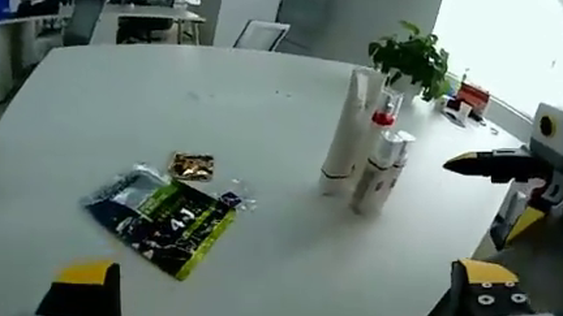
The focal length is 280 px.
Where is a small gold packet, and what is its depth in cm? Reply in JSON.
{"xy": [185, 165], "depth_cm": 37.6}
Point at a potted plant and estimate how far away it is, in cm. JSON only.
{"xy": [412, 61], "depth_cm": 98.9}
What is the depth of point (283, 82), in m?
0.870
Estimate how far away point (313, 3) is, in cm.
333.0
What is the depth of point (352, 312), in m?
0.233
